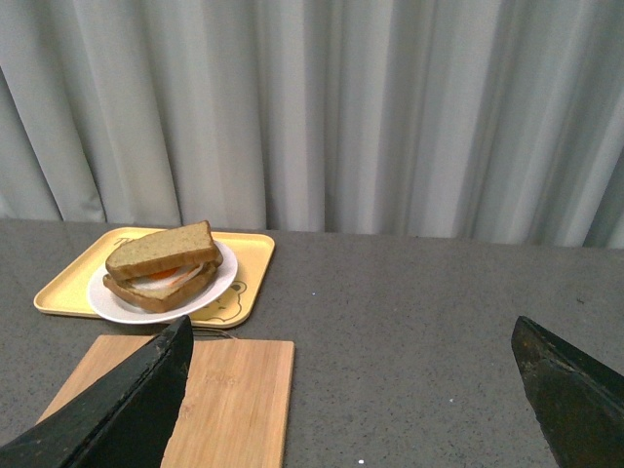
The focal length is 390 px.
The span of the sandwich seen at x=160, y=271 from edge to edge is 6 inches.
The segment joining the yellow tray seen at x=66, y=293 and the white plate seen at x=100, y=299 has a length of 4 inches.
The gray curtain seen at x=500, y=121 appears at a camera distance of 25 inches.
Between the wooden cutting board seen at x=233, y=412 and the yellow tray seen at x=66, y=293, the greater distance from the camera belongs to the yellow tray.
